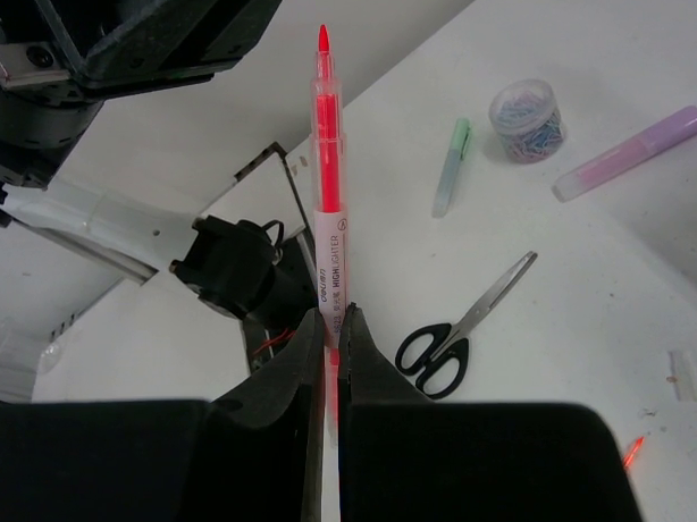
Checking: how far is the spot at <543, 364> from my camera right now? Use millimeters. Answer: ~339mm
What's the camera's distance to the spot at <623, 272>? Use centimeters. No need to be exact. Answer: ~34cm
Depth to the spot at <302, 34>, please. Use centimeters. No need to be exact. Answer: ~62cm
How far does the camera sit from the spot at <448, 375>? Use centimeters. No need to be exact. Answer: ~38cm
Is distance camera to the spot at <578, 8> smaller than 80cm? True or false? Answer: True
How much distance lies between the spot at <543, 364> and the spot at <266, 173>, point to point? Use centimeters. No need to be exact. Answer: ~50cm
